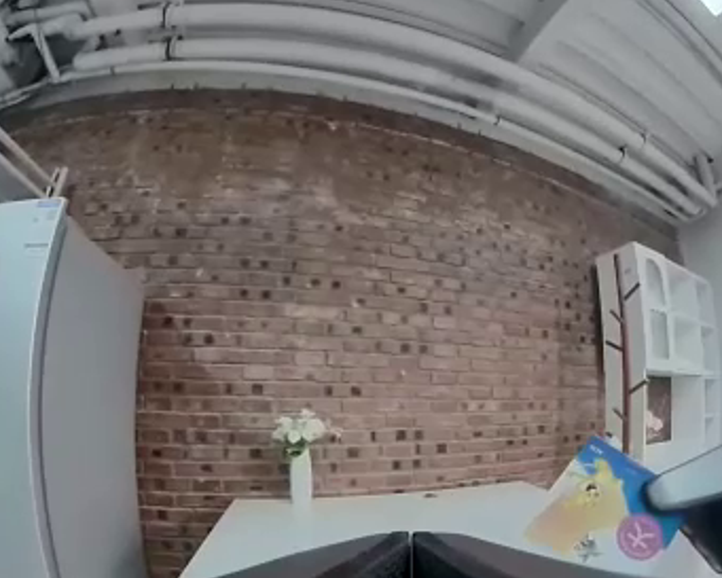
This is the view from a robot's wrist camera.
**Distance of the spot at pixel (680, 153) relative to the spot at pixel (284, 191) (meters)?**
2.983

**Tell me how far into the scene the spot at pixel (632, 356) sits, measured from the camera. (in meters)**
1.223

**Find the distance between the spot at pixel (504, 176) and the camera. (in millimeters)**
1746

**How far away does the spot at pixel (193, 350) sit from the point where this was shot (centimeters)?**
114.7

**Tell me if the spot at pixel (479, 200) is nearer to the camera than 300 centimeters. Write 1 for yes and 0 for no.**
1

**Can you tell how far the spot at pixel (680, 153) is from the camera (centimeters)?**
188.5

